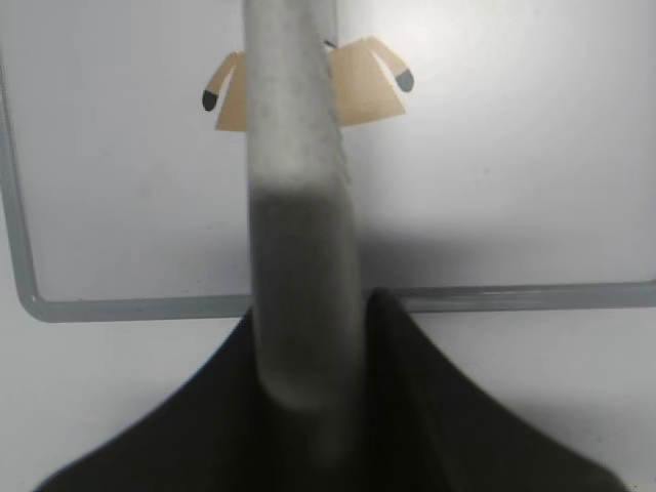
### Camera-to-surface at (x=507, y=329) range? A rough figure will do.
7 inches.

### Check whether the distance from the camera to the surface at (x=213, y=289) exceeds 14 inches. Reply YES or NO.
NO.

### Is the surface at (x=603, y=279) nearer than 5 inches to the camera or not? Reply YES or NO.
NO.

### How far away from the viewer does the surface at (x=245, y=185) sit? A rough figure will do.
7 inches.

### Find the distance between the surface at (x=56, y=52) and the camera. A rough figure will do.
7 inches.

